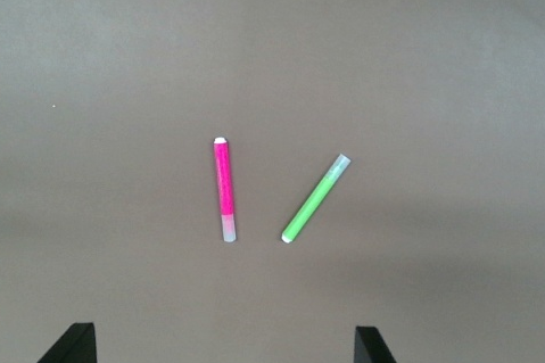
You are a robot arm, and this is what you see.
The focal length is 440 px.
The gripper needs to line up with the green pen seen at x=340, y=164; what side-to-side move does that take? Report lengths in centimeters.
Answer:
Right 11.6 cm
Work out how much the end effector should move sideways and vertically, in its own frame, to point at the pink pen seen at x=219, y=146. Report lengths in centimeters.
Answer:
Left 3.5 cm, then up 5.3 cm
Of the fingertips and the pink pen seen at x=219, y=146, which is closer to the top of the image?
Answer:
The pink pen seen at x=219, y=146
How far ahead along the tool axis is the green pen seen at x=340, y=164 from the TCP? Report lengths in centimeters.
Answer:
39.0 cm
